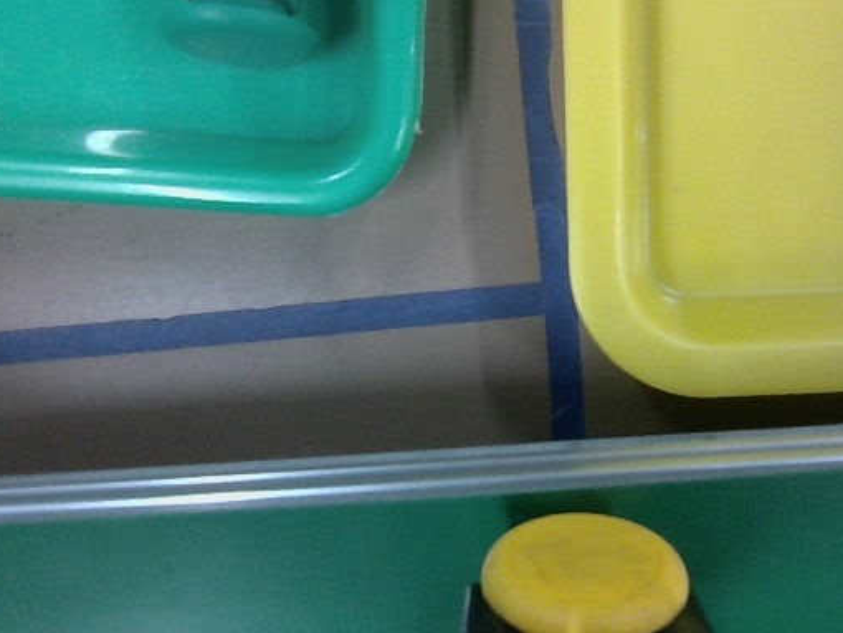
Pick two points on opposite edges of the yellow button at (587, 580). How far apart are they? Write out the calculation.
Actual size ≈ 3.9 cm
Edge pixels: (481, 580), (688, 580)
Size in the image = 688 - 481 = 207 px
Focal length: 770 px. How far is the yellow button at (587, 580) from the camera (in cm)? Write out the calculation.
Distance from the camera = focal length * actual size / size in the image = 770 * 3.9 / 207 = 14.5 cm
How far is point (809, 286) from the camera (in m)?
0.227
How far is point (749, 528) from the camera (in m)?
0.167
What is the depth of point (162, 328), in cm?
23.0
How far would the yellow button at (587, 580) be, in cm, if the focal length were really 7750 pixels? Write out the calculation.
Distance from the camera = focal length * actual size / size in the image = 7750 * 3.9 / 207 = 146.0 cm
